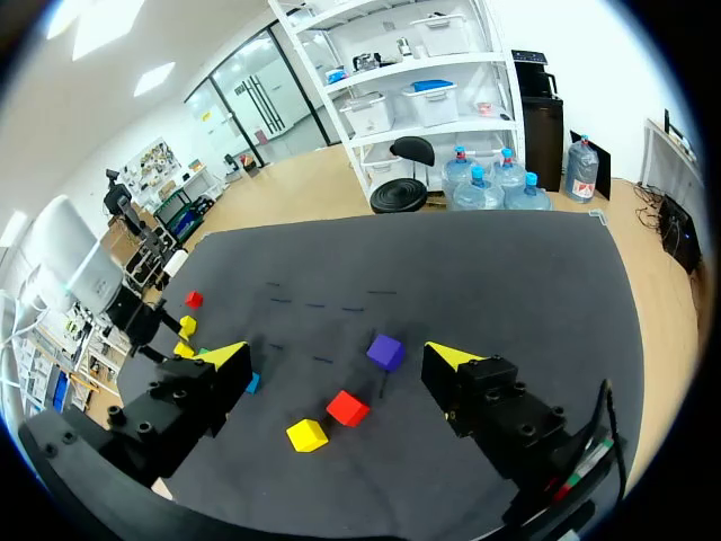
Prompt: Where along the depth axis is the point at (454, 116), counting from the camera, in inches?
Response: 42.3 inches

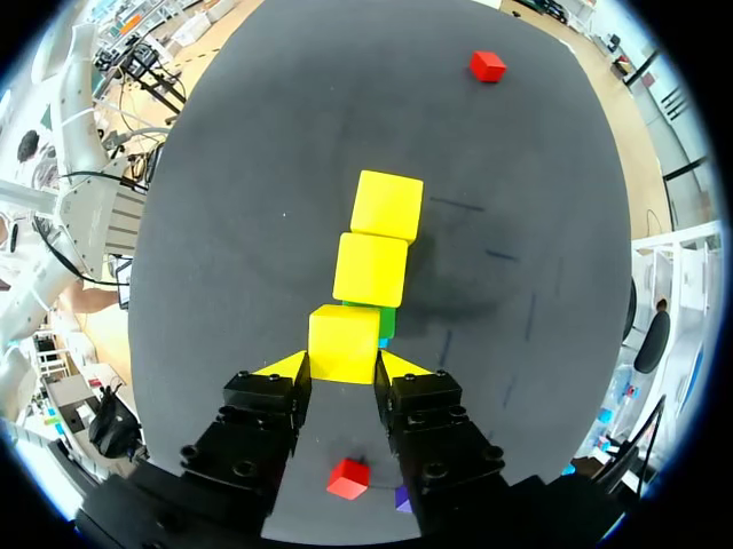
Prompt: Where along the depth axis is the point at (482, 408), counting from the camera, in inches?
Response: 6.9 inches

